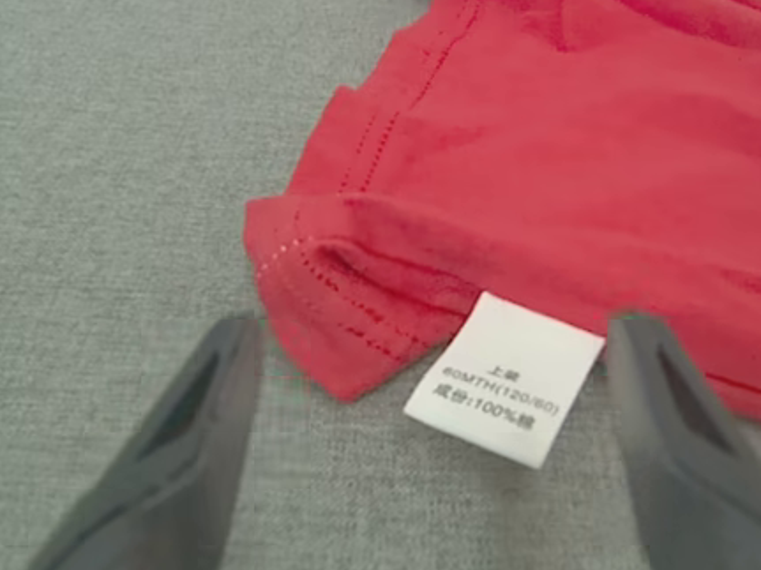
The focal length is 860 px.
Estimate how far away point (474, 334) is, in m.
0.165
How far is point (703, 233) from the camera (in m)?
0.199
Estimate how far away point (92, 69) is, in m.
0.260
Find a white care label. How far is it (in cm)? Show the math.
Pixel: (498, 389)
Edge pixels: (448, 348), (569, 409)
Apparent size = √((569 - 448)² + (409 - 348)²) = 136 px
Real size ≈ 2.5 cm
Distance from the camera = focal length × real size / apparent size = 860 × 2.5 / 136 = 15.8 cm
